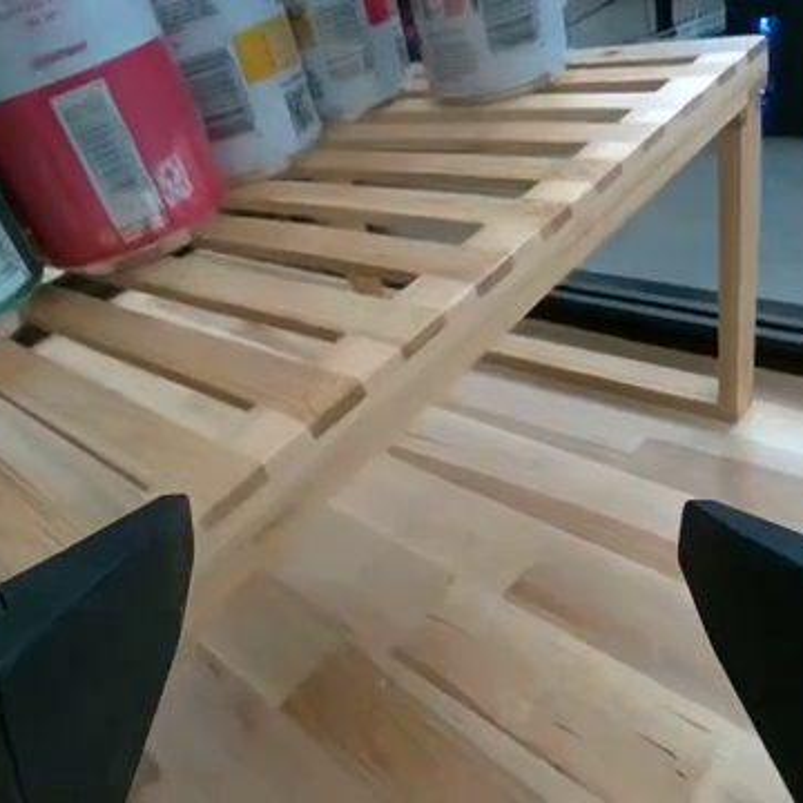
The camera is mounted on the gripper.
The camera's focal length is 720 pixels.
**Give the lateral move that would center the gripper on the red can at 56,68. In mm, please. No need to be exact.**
99 millimetres to the left

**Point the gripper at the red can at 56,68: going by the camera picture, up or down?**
up

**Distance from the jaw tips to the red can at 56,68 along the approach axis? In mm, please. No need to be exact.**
115 millimetres

